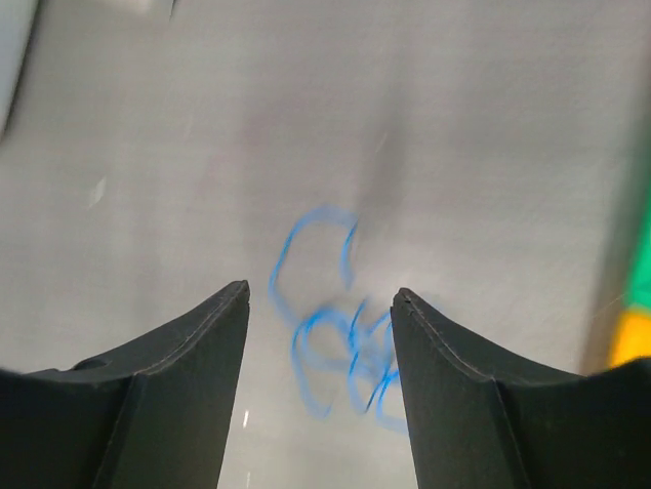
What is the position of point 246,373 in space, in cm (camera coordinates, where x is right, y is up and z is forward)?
(-6.7, -11.0, 34.2)

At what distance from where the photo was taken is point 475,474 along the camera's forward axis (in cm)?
7.3

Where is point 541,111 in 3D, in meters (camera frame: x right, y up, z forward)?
(0.134, 0.082, 0.245)

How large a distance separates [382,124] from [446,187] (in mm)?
61

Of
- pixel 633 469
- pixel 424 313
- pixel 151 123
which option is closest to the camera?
pixel 633 469

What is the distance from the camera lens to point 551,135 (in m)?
0.25

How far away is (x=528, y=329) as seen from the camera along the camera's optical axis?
27.1 cm

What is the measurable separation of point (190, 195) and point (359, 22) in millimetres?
182

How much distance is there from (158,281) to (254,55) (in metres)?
0.20

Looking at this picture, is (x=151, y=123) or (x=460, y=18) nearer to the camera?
(x=460, y=18)

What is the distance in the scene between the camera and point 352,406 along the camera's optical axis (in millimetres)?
320

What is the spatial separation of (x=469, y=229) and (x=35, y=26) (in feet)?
1.29

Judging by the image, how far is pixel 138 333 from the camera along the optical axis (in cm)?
36.8

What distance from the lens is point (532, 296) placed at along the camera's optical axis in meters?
0.27

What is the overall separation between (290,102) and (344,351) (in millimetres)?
192

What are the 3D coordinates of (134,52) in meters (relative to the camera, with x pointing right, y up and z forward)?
(-0.152, 0.153, 0.318)

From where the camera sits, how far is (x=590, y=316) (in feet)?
0.85

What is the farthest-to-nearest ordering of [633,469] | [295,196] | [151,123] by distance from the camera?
[151,123], [295,196], [633,469]

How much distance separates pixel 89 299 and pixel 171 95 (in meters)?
0.21

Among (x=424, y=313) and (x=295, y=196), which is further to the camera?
(x=295, y=196)

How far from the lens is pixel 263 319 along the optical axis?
0.33 m

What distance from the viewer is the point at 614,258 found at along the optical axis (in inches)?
9.79
